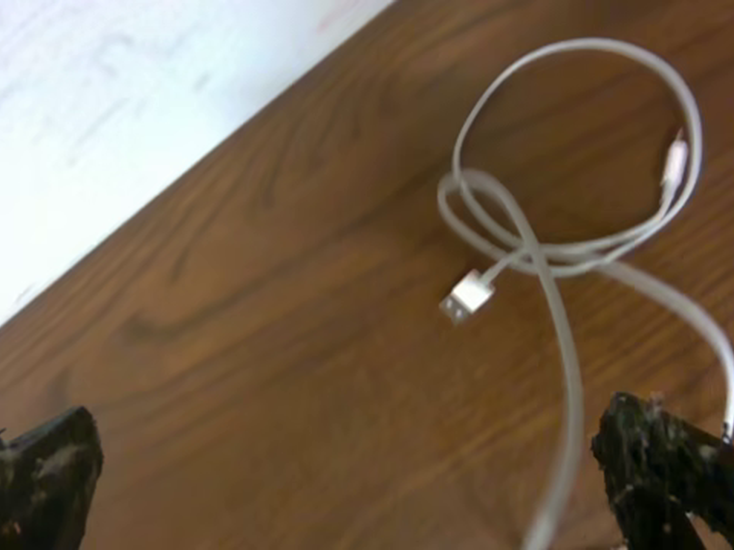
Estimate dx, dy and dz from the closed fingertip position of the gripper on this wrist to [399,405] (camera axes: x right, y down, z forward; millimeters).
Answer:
(21, 28, 143)

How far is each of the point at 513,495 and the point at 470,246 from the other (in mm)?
113

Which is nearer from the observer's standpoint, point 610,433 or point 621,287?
point 610,433

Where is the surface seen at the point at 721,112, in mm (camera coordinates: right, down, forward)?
(158, -73, 229)

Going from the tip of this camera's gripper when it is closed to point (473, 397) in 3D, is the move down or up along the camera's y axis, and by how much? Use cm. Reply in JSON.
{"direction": "down", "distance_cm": 2.1}

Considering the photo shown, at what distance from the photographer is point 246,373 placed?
267 mm

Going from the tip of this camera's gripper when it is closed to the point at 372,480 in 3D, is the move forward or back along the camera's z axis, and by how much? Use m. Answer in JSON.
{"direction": "forward", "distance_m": 0.138}

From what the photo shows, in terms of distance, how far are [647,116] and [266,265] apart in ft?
0.673

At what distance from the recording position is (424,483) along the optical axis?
0.739 feet

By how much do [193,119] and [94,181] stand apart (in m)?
0.071

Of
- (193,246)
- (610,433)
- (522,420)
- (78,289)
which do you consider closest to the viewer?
(610,433)

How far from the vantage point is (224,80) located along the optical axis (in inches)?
11.22

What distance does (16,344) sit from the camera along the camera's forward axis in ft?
1.072

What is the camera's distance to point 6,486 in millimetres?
67

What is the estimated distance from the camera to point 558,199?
241 millimetres

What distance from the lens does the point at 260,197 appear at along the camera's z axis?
0.295 meters

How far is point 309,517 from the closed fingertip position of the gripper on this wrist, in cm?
16.5

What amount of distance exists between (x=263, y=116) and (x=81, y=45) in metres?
0.110

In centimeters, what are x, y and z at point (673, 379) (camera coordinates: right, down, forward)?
(12.4, 4.2, 20.8)

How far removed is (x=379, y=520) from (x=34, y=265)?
0.270m

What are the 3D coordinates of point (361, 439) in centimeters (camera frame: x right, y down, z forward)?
(-0.3, 7.9, 23.9)

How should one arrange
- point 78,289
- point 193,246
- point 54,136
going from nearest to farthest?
1. point 54,136
2. point 193,246
3. point 78,289

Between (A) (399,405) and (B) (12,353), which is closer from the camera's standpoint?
(A) (399,405)

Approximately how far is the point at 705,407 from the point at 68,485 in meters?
0.220

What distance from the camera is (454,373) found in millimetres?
234

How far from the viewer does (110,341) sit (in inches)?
11.88

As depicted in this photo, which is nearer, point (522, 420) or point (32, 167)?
point (522, 420)
